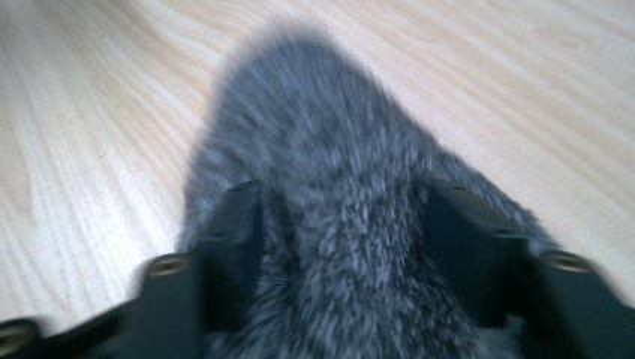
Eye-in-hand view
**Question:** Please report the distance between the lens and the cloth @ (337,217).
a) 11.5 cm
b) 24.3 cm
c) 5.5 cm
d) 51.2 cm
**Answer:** a

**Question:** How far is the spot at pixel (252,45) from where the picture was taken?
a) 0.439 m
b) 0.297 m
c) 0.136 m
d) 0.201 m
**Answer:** d

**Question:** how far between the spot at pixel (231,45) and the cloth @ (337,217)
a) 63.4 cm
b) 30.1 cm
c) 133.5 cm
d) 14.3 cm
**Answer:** d

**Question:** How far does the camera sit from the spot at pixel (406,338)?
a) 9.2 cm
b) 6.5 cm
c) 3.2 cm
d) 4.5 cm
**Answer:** a

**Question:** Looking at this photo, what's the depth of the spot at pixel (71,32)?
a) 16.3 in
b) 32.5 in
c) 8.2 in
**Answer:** c

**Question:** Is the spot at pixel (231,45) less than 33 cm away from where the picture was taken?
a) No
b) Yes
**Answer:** b

